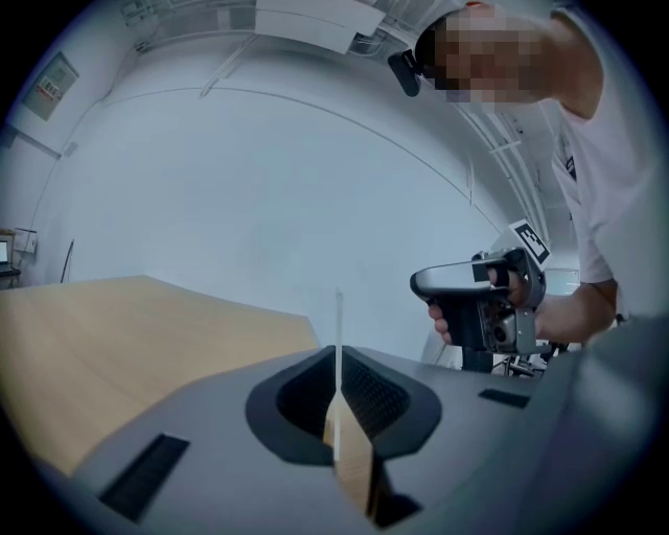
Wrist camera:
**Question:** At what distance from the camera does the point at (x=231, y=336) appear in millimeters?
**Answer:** Approximately 411 mm

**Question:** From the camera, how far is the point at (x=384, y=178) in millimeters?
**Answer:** Approximately 950 mm

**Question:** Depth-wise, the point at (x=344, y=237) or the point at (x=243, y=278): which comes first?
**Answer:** The point at (x=243, y=278)

